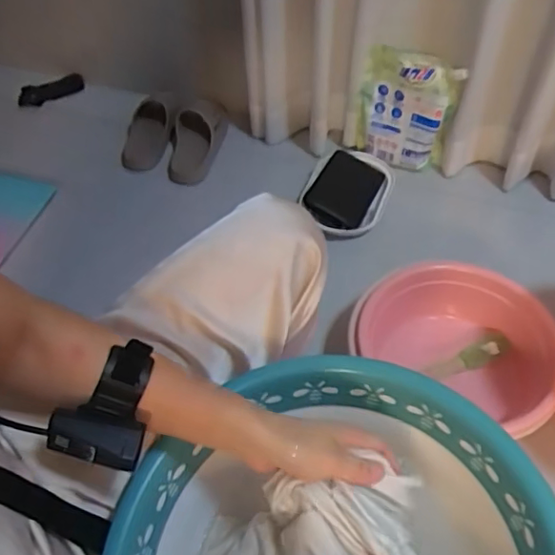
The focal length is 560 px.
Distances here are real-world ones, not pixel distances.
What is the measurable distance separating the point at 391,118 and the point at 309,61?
228mm

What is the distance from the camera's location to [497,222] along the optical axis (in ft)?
3.874

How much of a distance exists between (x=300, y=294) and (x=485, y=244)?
69.7 cm

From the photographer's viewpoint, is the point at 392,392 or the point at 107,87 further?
the point at 107,87

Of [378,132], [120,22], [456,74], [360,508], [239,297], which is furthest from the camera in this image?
[120,22]

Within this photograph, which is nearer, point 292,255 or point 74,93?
point 292,255

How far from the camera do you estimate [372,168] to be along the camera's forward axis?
124.6cm

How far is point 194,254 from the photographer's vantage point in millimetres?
544

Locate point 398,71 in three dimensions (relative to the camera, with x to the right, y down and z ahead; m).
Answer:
(0.244, -0.418, 1.141)

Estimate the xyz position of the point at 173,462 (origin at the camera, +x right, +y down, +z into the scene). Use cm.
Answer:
(-9.6, 17.1, 51.9)

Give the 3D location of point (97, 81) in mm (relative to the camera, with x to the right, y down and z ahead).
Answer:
(-483, -527, 1516)

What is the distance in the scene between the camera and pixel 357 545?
17.58 inches

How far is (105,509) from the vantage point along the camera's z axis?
511 mm

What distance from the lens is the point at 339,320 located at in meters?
1.030

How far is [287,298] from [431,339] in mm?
544

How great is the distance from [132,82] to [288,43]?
483 millimetres

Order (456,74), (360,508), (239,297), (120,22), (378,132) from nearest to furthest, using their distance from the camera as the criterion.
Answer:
(360,508), (239,297), (456,74), (378,132), (120,22)

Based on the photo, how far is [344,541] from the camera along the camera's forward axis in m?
0.449

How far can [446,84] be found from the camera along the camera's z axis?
3.691 ft

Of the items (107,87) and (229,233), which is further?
(107,87)

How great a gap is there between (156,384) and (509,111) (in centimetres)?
109.7

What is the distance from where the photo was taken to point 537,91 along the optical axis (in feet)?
4.021

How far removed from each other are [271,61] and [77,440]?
42.19 inches
